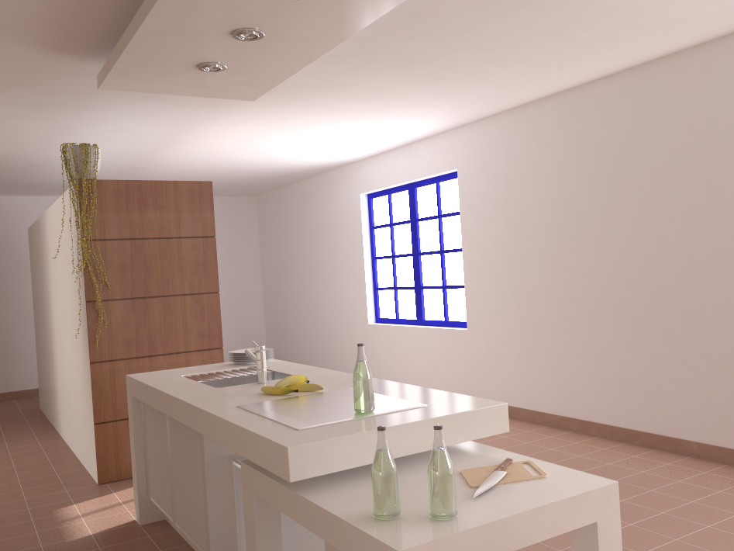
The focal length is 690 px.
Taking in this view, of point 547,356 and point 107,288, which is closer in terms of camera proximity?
point 107,288

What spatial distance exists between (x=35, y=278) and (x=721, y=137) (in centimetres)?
650

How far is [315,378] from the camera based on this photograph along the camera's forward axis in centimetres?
319

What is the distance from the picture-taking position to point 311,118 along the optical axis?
5358 millimetres

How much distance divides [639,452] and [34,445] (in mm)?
4768

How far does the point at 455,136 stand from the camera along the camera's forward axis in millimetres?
6097

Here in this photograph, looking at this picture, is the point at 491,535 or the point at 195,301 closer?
the point at 491,535

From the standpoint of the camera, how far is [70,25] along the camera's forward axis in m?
3.19

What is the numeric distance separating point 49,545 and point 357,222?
4847 millimetres

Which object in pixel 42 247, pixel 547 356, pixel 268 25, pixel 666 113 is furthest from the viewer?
pixel 42 247

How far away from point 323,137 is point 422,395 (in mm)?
3972

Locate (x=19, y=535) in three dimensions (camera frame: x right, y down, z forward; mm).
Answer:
(-1839, 1377, 3645)

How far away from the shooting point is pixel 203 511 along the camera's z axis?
282 centimetres

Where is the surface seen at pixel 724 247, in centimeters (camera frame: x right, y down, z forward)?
(210, -17, 402)

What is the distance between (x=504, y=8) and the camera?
330 cm

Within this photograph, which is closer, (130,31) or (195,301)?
(130,31)

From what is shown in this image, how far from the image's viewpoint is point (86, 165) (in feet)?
14.7

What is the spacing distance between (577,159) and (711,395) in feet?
6.03

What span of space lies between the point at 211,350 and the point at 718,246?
338cm

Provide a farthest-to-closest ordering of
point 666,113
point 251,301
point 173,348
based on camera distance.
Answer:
point 251,301 → point 173,348 → point 666,113

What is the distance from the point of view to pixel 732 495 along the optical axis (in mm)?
3548

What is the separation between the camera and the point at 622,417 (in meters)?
4.71

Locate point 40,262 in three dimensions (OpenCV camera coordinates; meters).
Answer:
(-3.18, -0.12, 6.71)
